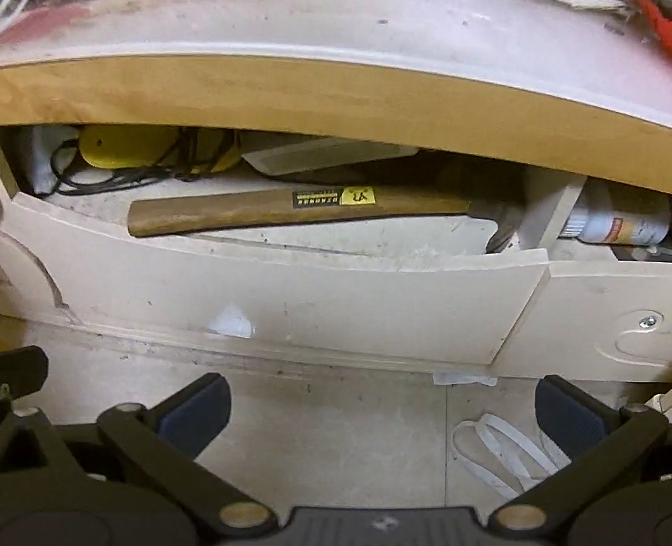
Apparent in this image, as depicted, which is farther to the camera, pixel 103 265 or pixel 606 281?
pixel 103 265

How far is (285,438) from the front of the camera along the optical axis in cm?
45.7

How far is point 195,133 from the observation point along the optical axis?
0.372 meters

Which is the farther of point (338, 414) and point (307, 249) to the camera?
point (338, 414)

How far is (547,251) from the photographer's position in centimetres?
32.1

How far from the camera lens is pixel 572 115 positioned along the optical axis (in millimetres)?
223

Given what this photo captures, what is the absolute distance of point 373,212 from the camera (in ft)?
1.207

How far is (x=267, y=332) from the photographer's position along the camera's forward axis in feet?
1.427

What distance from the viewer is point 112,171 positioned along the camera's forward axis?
39.4 cm

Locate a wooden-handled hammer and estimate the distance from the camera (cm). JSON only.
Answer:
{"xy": [295, 212], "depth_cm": 35.9}

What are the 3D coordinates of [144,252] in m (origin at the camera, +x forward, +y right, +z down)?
(0.362, -0.156, -0.016)

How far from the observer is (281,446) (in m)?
0.451

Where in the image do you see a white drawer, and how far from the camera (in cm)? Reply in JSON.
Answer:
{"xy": [282, 294], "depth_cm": 38.5}

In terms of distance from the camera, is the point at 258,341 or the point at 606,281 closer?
the point at 606,281

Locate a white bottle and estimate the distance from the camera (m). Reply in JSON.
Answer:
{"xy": [619, 221], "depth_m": 0.337}

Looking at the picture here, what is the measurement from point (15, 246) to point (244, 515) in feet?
1.454

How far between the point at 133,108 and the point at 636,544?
30.2 cm

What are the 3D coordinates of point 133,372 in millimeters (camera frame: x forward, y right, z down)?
(494, -231, 113)

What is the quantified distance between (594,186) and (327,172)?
9.15 inches

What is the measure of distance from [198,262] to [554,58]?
0.962 feet
